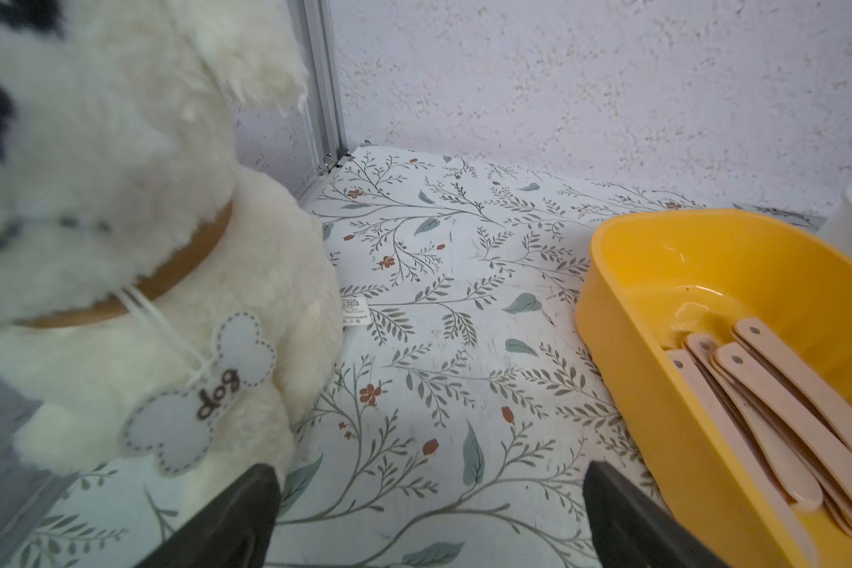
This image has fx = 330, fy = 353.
how far in front of the tool tip is the yellow box near (687, 272), along the approach
[mm] Answer: It's 172 mm.
From the wrist camera, does the yellow box near (687, 272) show up left or right of the gripper? Answer: Right, that's it.
